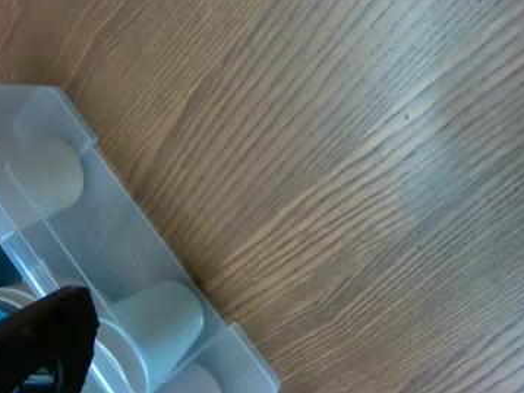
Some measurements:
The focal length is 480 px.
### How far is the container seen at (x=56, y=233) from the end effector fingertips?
That's about 0.301 m.

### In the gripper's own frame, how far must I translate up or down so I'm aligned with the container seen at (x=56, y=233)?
Shift 0.127 m down.

